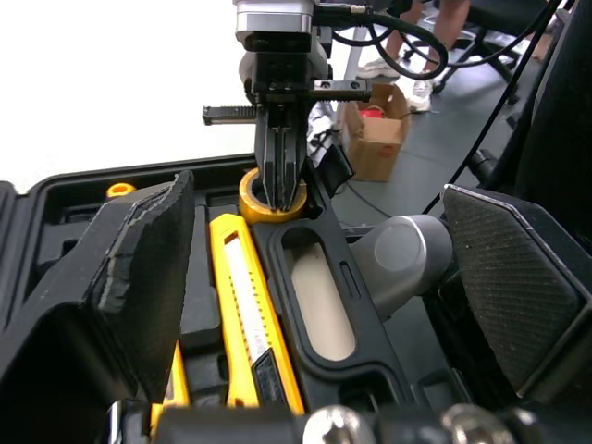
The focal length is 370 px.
**Out of the spot at (188, 205) and the spot at (24, 253), which is closer in?**
The spot at (188, 205).

**In terms of distance from the camera, by what margin does the spot at (305, 266) exceed the spot at (524, 250)? A rough figure will do. Write numbers in words.**
Eighteen centimetres.

**depth of the spot at (286, 352)
A rough figure will do. Write numbers in words.**
Twenty centimetres.

**Where along the depth axis is the spot at (303, 91), counting from the camera? A rough figure will do. Write numbers in words.**
Twenty-four centimetres.

**Say the depth of the spot at (335, 246). A rough figure will do. Write numbers in words.**
Twenty-four centimetres.

**Tell me the distance between the spot at (303, 91) and the spot at (335, 246). A rough figure will do. Write numbers in words.**
Eleven centimetres.

**I'm wondering how far the spot at (286, 352) is from the spot at (24, 253). A rough figure will do. Write numbers in words.**
Eighteen centimetres.

